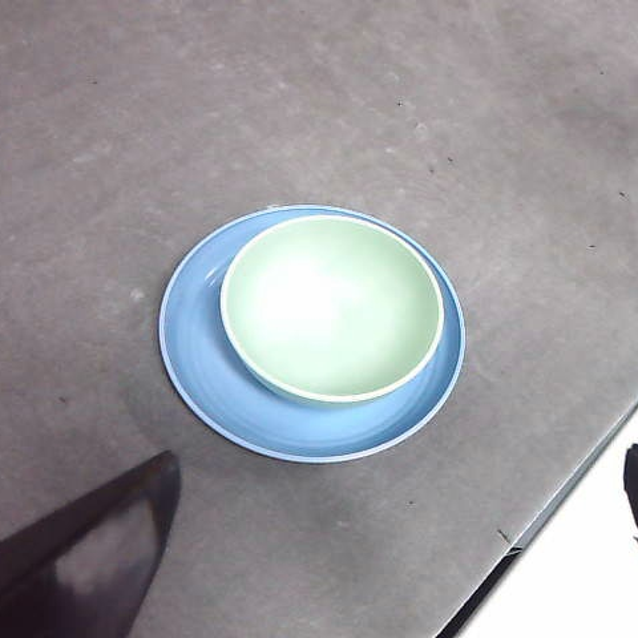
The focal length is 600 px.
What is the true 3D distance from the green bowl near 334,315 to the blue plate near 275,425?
Approx. 3.7 in
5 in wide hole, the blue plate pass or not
No
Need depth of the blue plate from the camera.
Approx. 15.0 in
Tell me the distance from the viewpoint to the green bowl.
Approx. 17.1 in
